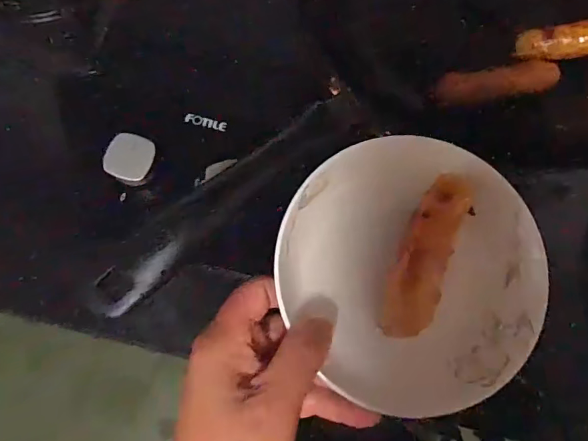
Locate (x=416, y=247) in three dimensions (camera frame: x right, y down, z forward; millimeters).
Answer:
(69, 15, 268)

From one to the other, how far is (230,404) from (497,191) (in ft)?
0.621

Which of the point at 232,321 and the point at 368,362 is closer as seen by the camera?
the point at 232,321

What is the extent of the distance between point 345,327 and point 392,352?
0.032 m

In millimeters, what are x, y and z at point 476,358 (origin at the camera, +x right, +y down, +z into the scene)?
(103, 78, 269)

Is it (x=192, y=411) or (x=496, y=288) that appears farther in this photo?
(x=496, y=288)

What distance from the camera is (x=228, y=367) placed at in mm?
232

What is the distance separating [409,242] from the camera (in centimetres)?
27.0

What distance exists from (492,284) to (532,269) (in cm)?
2.4

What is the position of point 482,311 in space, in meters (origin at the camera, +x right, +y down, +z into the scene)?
(0.110, 0.053, 0.278)

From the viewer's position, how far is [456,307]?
283mm

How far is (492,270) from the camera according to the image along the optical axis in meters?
0.279

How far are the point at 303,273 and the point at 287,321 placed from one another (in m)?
0.030

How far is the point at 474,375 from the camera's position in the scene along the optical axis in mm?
267

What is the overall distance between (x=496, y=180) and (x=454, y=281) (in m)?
0.066

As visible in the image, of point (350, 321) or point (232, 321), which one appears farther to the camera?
point (350, 321)

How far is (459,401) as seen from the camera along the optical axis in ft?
0.875

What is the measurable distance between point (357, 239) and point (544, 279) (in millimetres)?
108

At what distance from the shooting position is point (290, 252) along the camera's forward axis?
26.8 centimetres

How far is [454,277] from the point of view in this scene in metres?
0.286

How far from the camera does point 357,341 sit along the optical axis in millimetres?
283
